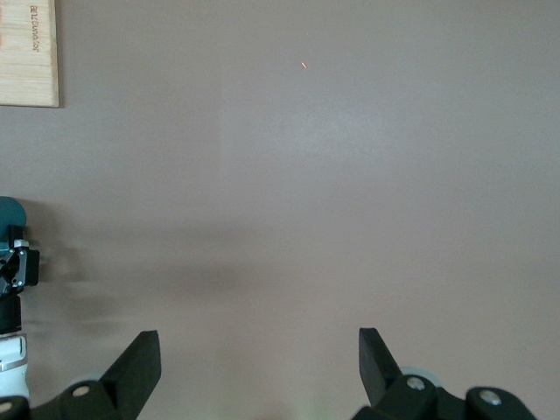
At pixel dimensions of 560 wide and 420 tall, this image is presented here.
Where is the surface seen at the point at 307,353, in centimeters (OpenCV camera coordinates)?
(4.8, 27.3, 64.6)

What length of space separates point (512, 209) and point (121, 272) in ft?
2.395

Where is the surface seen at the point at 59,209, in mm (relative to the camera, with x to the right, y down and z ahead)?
(-394, -3, 595)

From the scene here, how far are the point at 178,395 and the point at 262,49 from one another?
2.151 ft

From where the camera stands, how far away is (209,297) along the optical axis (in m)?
0.625

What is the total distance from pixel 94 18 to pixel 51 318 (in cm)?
53.5

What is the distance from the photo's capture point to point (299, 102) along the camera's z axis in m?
0.587

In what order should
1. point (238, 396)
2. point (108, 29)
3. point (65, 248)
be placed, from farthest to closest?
point (238, 396) → point (65, 248) → point (108, 29)

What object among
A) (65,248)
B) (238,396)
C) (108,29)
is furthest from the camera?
(238,396)

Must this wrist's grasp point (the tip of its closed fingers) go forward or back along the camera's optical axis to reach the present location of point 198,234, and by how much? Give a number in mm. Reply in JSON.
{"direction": "forward", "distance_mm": 446}

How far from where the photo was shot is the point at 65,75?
56.7 cm

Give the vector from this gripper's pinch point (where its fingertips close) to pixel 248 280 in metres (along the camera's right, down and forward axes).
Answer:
(-0.052, 0.067, 0.459)

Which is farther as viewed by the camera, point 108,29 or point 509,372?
point 509,372

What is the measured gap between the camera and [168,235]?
1.995ft

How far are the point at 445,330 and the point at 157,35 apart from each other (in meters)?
0.748

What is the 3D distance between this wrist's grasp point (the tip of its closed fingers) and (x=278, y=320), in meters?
0.493

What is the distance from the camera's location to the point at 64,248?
23.78 inches

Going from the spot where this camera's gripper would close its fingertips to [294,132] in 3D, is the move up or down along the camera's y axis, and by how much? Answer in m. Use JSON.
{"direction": "up", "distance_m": 0.198}

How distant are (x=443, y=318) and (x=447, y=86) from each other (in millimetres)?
431

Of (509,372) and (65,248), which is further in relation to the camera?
(509,372)

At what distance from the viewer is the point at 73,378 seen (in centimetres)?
63.4

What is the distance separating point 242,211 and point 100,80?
0.329m

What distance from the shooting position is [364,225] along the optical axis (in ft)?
2.027

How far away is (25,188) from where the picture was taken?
1.930 feet

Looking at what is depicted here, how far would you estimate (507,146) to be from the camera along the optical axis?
0.608 metres

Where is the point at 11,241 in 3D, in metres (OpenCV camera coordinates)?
(-0.437, 0.048, 0.542)

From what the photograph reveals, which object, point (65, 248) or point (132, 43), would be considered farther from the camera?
point (65, 248)
